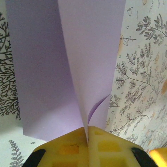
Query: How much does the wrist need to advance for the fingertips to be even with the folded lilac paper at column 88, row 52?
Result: The folded lilac paper at column 88, row 52: 3 cm.
